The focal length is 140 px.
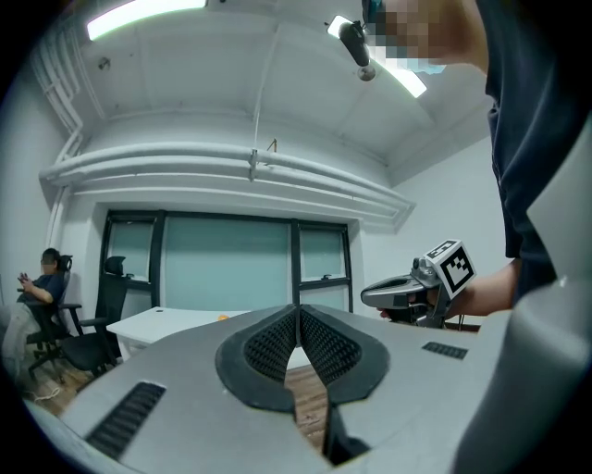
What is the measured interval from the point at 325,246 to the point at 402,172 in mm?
2172

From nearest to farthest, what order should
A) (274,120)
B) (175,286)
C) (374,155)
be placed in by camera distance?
(175,286) < (274,120) < (374,155)

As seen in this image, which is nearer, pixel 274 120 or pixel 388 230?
pixel 274 120

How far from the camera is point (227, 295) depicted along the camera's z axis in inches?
58.83

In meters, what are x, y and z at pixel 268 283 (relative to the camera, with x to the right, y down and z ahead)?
(-0.366, 0.614, 1.711)

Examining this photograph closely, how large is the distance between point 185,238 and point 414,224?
3500 mm

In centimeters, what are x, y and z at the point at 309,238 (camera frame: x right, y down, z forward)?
(17.8, 3.7, 203.6)

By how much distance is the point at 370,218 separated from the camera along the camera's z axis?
2.180 metres

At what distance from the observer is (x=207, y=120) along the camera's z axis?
1.353 m

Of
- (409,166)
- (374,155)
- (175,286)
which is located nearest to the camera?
(175,286)

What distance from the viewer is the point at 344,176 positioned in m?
1.358

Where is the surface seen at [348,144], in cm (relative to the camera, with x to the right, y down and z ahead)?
(94.4, -169.1, 223.4)

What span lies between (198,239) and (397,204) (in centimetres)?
296.7

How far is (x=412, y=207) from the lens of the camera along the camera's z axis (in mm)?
2081

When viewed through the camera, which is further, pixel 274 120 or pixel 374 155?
pixel 374 155

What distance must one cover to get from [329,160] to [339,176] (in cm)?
80.4

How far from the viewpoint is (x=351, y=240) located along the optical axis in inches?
85.06

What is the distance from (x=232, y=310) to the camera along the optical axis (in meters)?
1.479

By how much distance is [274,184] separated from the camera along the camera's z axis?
1513 millimetres

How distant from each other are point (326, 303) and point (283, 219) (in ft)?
4.531

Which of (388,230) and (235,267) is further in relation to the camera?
(388,230)

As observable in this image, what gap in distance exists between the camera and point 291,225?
6.278ft

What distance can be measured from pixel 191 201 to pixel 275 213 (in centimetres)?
97.4
